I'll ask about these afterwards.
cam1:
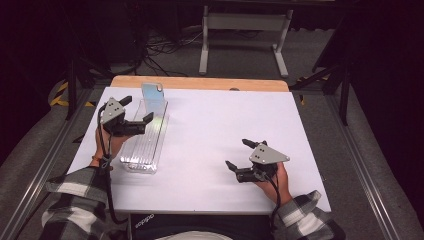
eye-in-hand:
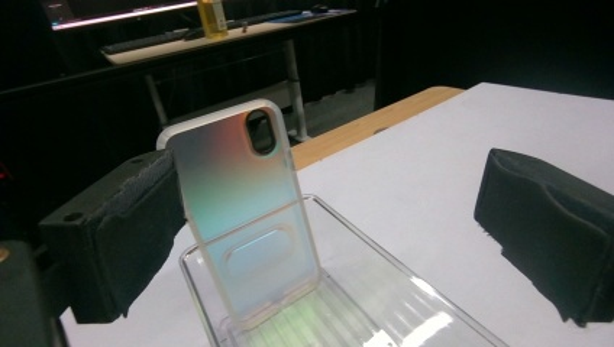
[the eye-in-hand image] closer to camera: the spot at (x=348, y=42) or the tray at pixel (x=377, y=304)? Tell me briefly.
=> Pretty sure it's the tray at pixel (x=377, y=304).
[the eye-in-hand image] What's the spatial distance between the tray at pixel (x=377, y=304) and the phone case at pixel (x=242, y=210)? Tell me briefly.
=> Best guess: 0.12 m.
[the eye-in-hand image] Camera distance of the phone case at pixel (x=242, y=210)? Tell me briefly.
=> Roughly 0.20 m from the viewpoint.
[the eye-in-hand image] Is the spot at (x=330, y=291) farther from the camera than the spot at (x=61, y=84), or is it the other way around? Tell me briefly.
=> The spot at (x=61, y=84) is further.
